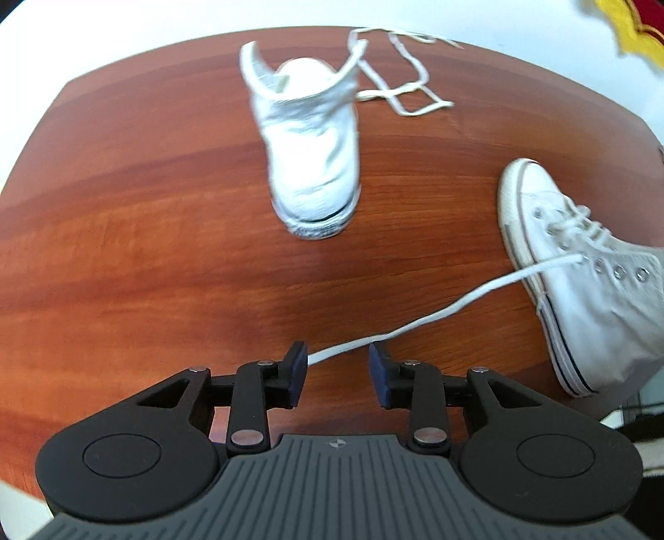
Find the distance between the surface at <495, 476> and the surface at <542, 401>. 36 millimeters
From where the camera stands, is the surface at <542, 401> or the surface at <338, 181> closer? the surface at <542, 401>
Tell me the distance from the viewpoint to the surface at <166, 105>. 320 millimeters
